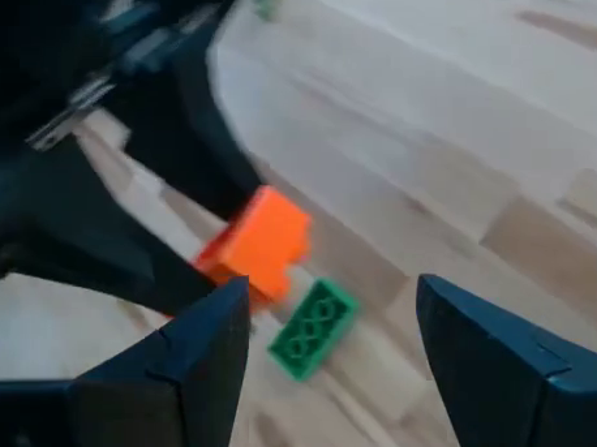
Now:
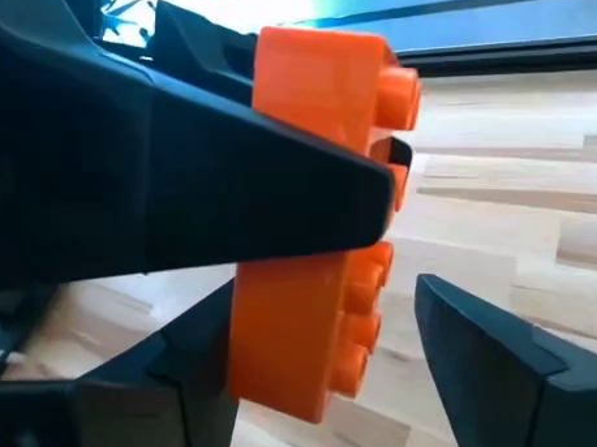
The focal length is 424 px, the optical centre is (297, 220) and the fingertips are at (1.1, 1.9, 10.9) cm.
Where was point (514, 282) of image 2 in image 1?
[591, 165]
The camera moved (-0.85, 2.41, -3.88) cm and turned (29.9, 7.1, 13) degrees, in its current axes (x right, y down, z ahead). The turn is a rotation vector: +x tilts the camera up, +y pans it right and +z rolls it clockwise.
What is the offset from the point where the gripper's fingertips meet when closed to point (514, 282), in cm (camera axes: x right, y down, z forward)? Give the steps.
Match in image 1: (591, 165)
Lens distortion: small
Without the rotation = (591, 165) rotated by (-29.9, -7.1, -13) degrees = (532, 330)
Parallax in y = 330 - 282 = 48 px
Pixels from centre = 330 - 220 = 110 px
Depth = (focal length × move down - pixels from centre × move ahead) / parallax = (424 × 2.41 - 110 × (-3.88)) / 48 = (1021.84 - (-426.8)) / 48 = 1448.64 / 48 = 30.2 cm
Right of the camera = (x - centre x) × depth / focal length = (514 - 297) × 30.2 / 424 = 15.5 cm
Down from the camera = (y - centre y) × depth / focal length = (282 - 220) × 30.2 / 424 = 4.4 cm
From the fingertips = (right, down, depth) - fingertips = (15.5, 4.4, 30.2) - (1.1, 1.9, 10.9) = (14.4, 2.5, 19.3) cm
Would closing now pinch that exact spot? no
